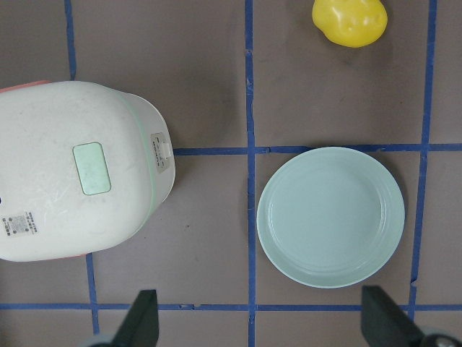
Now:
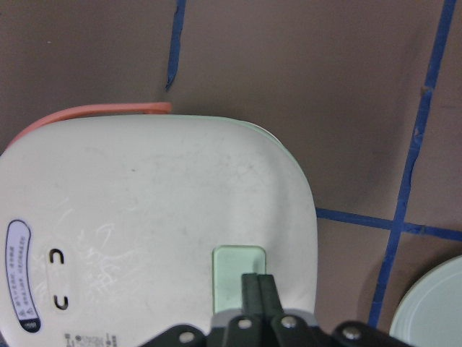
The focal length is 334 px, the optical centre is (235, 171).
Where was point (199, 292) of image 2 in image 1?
[70, 174]
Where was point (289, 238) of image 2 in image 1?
[113, 135]
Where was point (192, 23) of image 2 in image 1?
[80, 32]
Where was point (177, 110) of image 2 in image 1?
hidden
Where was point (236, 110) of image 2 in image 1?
[123, 88]
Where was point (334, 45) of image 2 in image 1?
[180, 31]
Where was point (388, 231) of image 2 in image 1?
[246, 155]
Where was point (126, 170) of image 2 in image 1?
[17, 113]
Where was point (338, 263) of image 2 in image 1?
[218, 185]
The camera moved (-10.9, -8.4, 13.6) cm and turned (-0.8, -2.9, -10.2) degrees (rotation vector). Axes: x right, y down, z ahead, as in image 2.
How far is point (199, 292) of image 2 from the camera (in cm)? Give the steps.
In image 1: (70, 174)
Lens distortion: small
Corrected for the turn = (70, 174) rotated by (0.8, 2.9, 10.2) degrees = (93, 142)
Shift in y = 142 - 292 = -150 px
Pixels from centre = 142 - 171 = -29 px
Depth = (focal length * move down - pixels from centre * move ahead) / shift = (334 * (-8.4) - (-29) * 13.6) / (-150) = (-2805.6 - (-394.4)) / (-150) = -2411.2 / (-150) = 16.1 cm
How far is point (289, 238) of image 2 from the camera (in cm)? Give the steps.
In image 1: (113, 135)
Lens distortion: small
Corrected for the turn = (113, 135) rotated by (0.8, 2.9, 10.2) degrees = (140, 112)
Shift in x = 140 - 289 = -149 px
Pixels from centre = 140 - 235 = -95 px
Depth = (focal length * move right - pixels from centre * move ahead) / shift = (334 * (-10.9) - (-95) * 13.6) / (-149) = (-3640.6 - (-1292)) / (-149) = -2348.6 / (-149) = 15.8 cm
